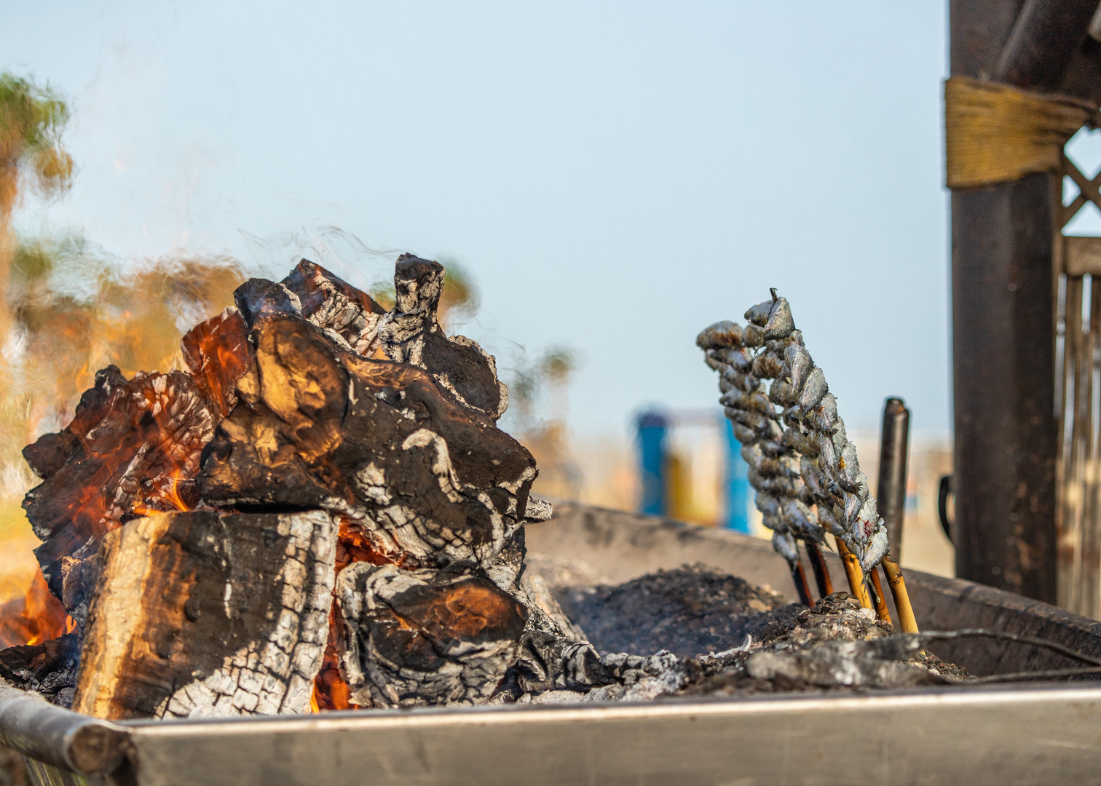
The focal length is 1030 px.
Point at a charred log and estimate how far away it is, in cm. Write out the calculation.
Location: (367, 449)
Edge pixels: (241, 399), (525, 512)
Span in pixels = √((525 - 241)² + (512 - 399)²) = 306 px
True span ≈ 31.6 cm
Depth = focal length · true span / span in pixels = 1030 · 31.6 / 306 = 106.4 cm
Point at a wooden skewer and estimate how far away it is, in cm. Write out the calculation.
Location: (900, 596)
Edge pixels: (888, 556), (912, 632)
Span in pixels = √((912 - 888)² + (632 - 556)²) = 80 px
True span ≈ 9.0 cm
Depth = focal length · true span / span in pixels = 1030 · 9.0 / 80 = 115.9 cm
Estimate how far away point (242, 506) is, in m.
1.046
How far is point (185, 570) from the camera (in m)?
0.984
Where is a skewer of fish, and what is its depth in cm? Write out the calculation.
Location: (799, 448)
Edge pixels: (733, 322), (905, 629)
Span in pixels = √((905 - 733)² + (629 - 322)²) = 352 px
True span ≈ 43.1 cm
Depth = focal length · true span / span in pixels = 1030 · 43.1 / 352 = 126.1 cm
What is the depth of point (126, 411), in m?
1.285
